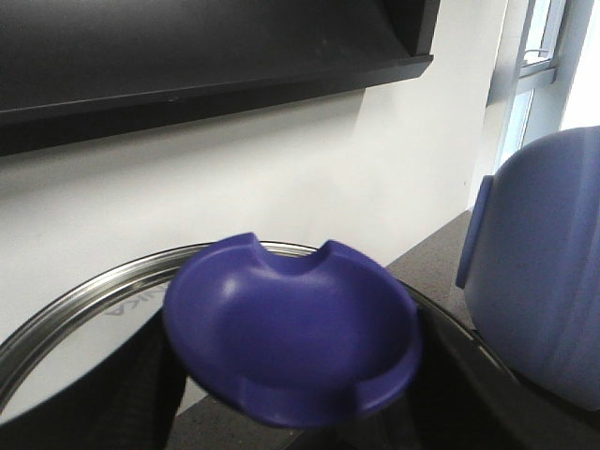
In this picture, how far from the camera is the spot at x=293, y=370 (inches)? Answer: 3.9 in.
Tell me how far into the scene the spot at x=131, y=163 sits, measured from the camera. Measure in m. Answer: 0.332 m.
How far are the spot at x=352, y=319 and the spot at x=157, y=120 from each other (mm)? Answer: 200 mm.
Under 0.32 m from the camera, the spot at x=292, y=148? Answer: No.
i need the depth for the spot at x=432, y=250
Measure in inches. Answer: 29.7 in.
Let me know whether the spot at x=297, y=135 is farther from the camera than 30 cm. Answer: Yes.
